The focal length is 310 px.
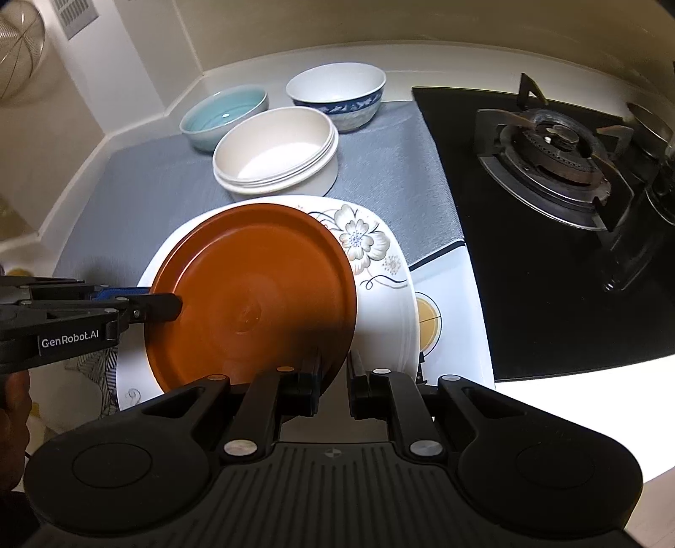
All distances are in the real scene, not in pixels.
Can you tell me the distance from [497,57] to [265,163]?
428mm

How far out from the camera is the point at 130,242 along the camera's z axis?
0.306m

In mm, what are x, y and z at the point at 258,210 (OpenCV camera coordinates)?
(-45, -45, 188)

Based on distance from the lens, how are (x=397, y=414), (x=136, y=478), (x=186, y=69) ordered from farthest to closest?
(x=186, y=69)
(x=397, y=414)
(x=136, y=478)

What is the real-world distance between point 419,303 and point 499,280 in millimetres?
72

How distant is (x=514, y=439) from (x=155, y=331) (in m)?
0.197

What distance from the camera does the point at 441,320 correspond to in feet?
0.630

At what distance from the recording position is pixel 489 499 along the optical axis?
0.039 metres

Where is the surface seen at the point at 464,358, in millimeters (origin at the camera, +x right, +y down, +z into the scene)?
(82, 47, 176)

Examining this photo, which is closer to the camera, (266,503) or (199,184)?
(266,503)

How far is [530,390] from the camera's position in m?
0.172

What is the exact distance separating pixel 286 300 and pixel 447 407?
11.6cm

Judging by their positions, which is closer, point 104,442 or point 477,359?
point 104,442

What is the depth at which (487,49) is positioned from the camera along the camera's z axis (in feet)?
1.185

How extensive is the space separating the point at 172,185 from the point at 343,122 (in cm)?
22.2

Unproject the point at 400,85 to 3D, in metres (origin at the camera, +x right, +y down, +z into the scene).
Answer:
(0.104, -0.299, 0.402)

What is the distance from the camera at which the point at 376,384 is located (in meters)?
0.097

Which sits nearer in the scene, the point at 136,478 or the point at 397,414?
the point at 136,478

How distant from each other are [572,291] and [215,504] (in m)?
0.268

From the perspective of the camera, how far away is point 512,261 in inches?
8.71

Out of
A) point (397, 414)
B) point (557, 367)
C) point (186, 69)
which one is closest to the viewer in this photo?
point (397, 414)

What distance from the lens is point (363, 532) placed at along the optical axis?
36 mm

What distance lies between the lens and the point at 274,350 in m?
0.165
